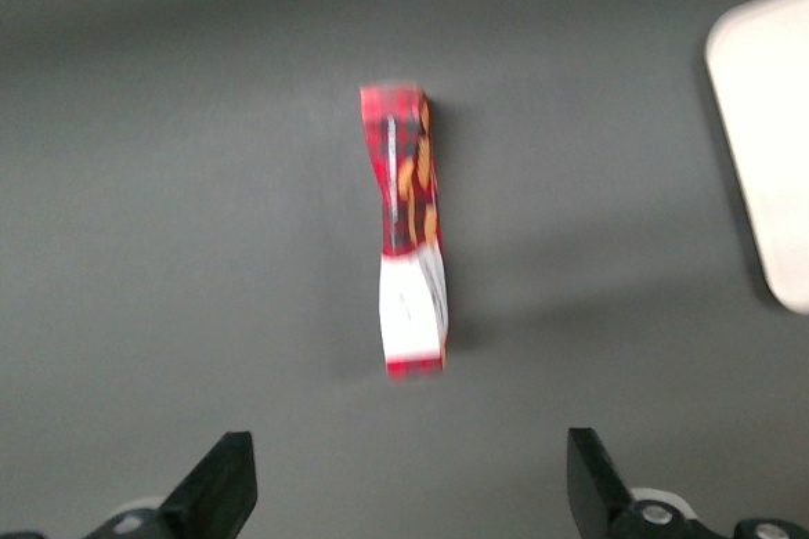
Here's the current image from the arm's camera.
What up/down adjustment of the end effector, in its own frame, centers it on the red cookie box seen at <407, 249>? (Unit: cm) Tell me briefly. Move the gripper 2.5 centimeters up.
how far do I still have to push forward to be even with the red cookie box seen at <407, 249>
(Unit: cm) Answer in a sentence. Along the tool axis, the red cookie box seen at <407, 249> sits beyond the tool tip by 22.1 centimeters.
